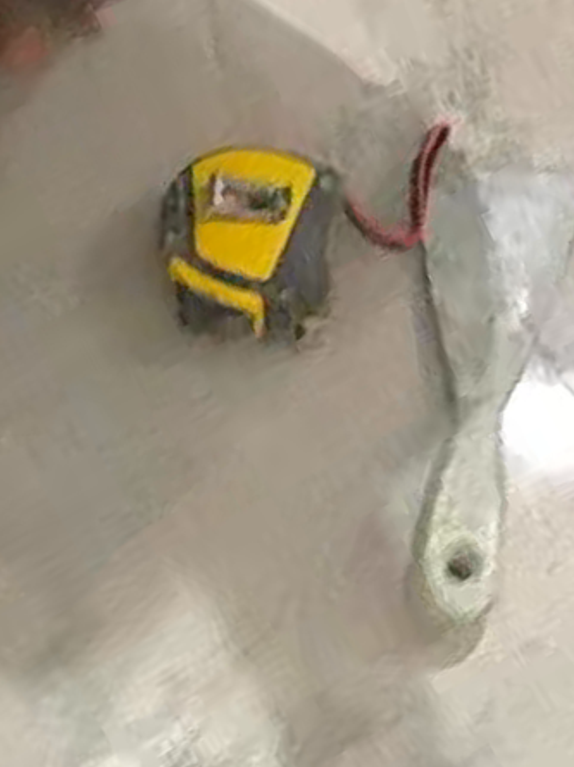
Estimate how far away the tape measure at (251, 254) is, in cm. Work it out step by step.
Opposite edges: (257, 146), (258, 338)
Real size ≈ 7.7 cm
Size in the image = √((258 - 257)² + (338 - 146)²) = 192 px
Focal length ≈ 1210 px
Distance = focal length · real size / size in the image = 1210 · 7.7 / 192 = 48.5 cm
